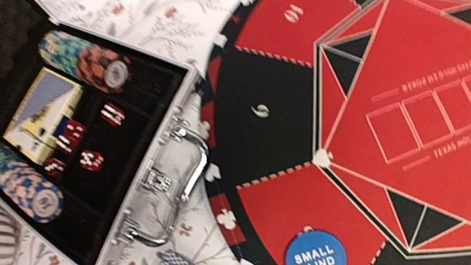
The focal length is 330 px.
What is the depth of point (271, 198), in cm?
26.8
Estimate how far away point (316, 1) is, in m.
0.322
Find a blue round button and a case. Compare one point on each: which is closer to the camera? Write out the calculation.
Blue round button: at (316, 260), depth ≈ 25.2 cm
Case: at (86, 149), depth ≈ 28.6 cm
Comparison: 25.2 < 28.6
Closer to the camera: blue round button
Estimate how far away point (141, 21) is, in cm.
33.1
